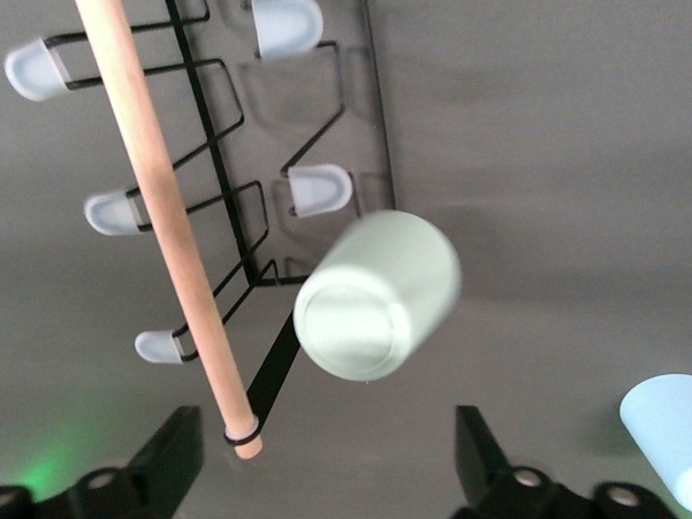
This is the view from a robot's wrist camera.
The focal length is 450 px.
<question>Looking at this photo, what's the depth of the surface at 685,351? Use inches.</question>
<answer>Depth: 14 inches.</answer>
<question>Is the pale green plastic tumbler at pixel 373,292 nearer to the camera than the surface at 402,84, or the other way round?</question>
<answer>The pale green plastic tumbler at pixel 373,292 is nearer.</answer>
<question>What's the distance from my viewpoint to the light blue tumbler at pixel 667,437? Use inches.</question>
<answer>Approximately 13 inches.</answer>
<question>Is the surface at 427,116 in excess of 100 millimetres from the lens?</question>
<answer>Yes.</answer>
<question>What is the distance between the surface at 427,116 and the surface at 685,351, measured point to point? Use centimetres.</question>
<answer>Close to 28 centimetres.</answer>
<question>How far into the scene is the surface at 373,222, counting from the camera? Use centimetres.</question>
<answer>Looks like 25 centimetres.</answer>
